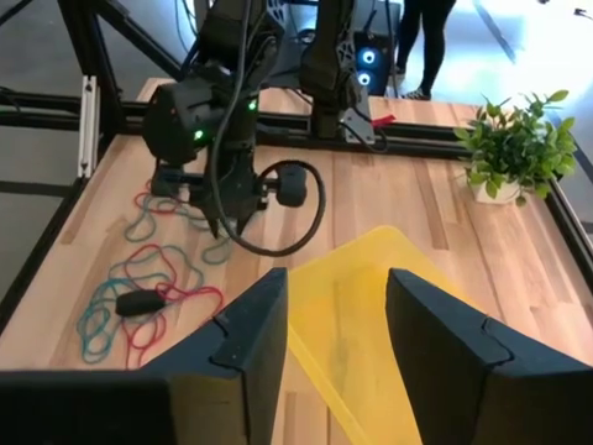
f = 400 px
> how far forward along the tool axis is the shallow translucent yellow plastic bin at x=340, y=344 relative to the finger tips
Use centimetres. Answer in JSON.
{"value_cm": 28.7}
